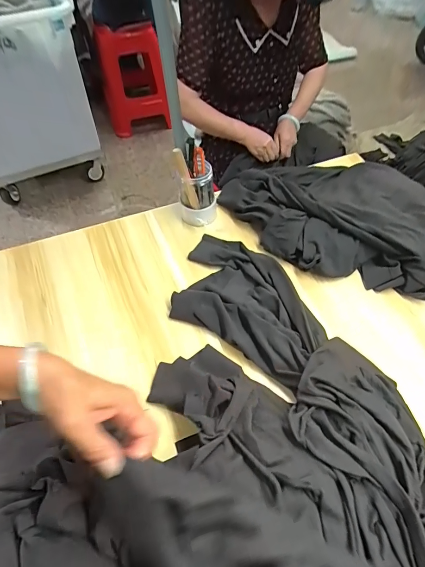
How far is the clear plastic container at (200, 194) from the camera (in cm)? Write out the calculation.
Edges: (206, 161), (213, 222)
Real size ≈ 13.2 cm
Size in the image = √((213 - 206)² + (222 - 161)²) = 61 px
Focal length ≈ 340 px
Distance = focal length · real size / size in the image = 340 · 13.2 / 61 = 73.6 cm
